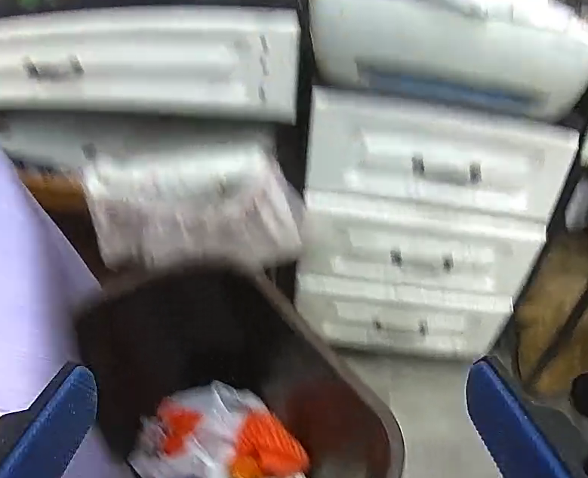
How much distance lies between point (64,141) and point (334,385), point to point? Answer in cm. No need to be exact. Spell it out.
Seventy-seven centimetres
Tell me the distance from the viewpoint to point (194,415). Answer in cm. No need to be exact. Spell it out.
Forty-nine centimetres
depth of point (158,257)
Answer in cm. No need to be exact. Spell it out.
Eighty-one centimetres
Check whether point (64,141) lies at a greater depth than point (495,131).
Yes
Of point (11,99) and point (334,385), which sits deeper in the scene?
Point (11,99)
distance from camera to point (33,350)? Answer in cm. No need to be exact. Spell it out.
Sixteen centimetres
how far is point (158,257) from point (194,415) in real life
Answer in cm. No need to be exact. Spell it out.
Thirty-nine centimetres
